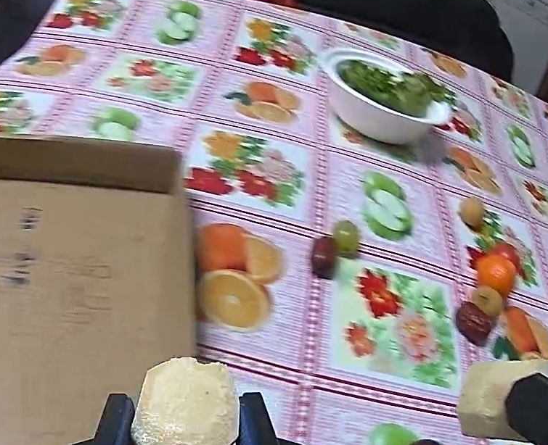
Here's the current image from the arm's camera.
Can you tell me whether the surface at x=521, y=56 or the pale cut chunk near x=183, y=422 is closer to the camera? The pale cut chunk near x=183, y=422 is closest.
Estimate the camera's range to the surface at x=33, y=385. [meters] 0.185 m.
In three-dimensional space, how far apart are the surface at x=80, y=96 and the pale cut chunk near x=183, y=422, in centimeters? Straight line: 38.5 cm.
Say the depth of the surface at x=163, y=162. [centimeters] The surface at x=163, y=162 sits about 30.8 cm away.
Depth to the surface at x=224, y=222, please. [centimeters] Approximately 31.9 cm.
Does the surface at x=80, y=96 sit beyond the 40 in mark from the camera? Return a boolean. False
